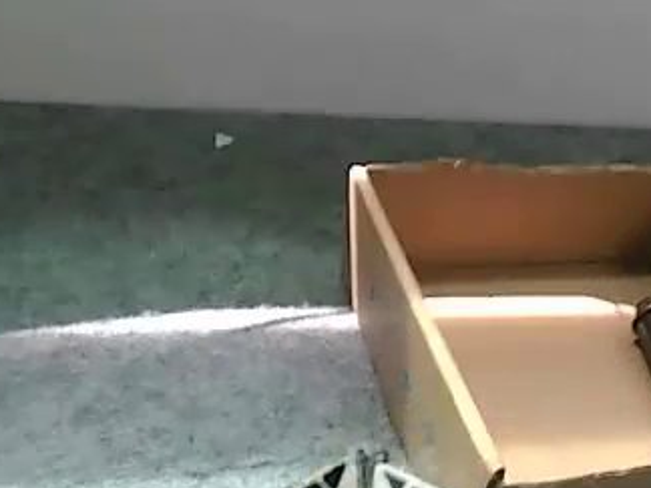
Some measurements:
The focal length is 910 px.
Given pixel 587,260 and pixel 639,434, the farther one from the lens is pixel 587,260.
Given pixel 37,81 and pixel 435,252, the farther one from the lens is pixel 37,81.
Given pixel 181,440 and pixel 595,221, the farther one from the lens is pixel 595,221.
